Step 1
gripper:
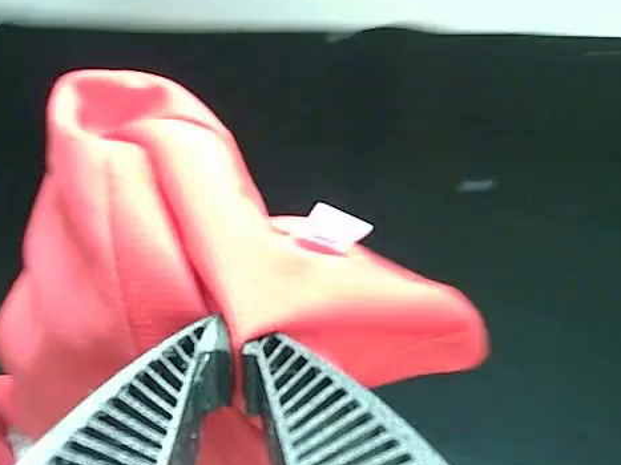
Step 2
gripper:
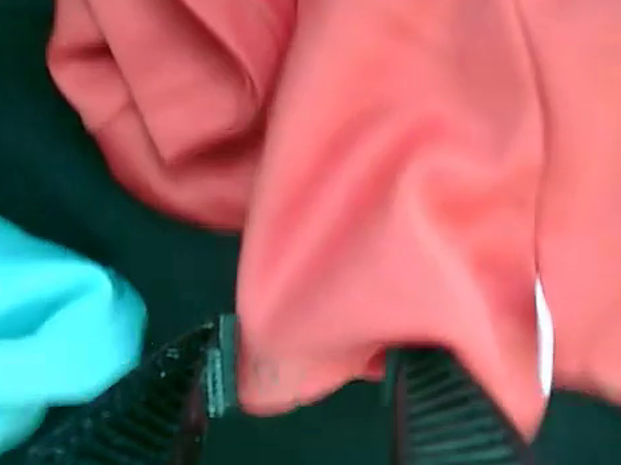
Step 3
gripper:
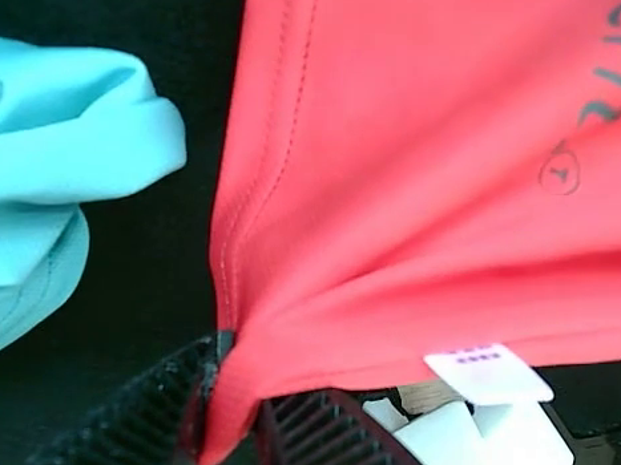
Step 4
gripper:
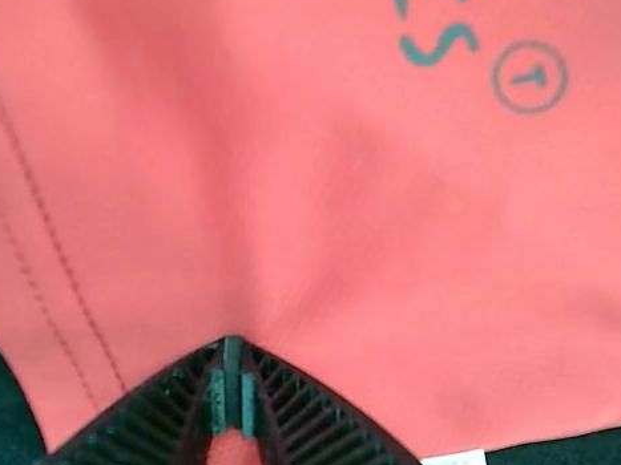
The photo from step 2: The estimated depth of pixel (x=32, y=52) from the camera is 18 cm.
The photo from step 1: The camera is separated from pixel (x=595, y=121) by 49 cm.
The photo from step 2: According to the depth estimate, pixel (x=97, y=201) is 19 cm from the camera.
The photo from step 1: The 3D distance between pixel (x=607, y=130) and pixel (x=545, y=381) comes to 22 cm.
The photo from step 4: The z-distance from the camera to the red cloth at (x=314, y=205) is 13 cm.
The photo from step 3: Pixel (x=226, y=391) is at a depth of 11 cm.
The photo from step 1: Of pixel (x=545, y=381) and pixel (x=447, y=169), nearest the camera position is pixel (x=545, y=381).
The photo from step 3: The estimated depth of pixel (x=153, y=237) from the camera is 20 cm.
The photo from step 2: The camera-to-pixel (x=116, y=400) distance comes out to 10 cm.
